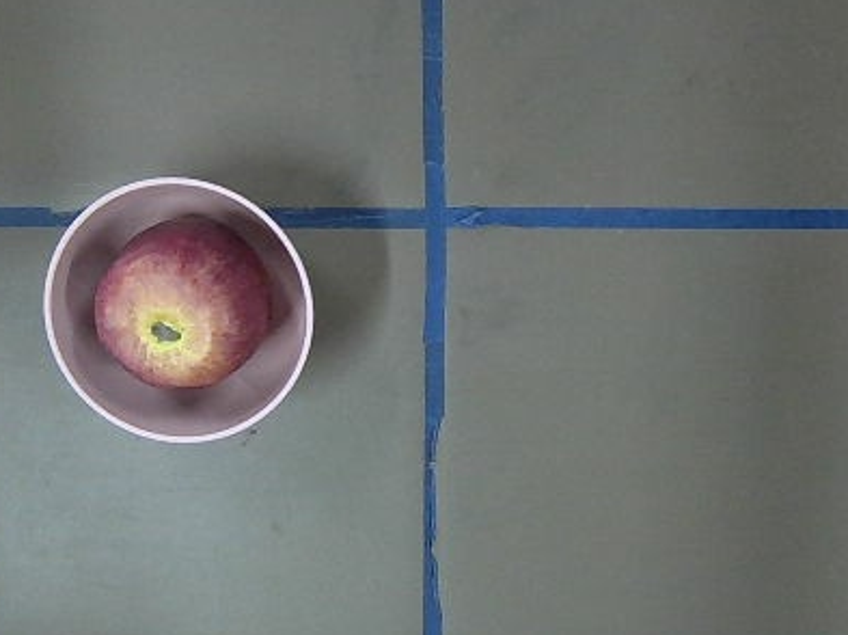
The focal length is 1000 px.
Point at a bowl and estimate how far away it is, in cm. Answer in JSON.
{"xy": [169, 415], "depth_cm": 47.5}
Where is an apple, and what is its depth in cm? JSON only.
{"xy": [182, 303], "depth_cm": 44.4}
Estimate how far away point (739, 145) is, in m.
0.491
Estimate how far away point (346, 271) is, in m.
0.503
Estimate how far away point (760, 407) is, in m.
0.513
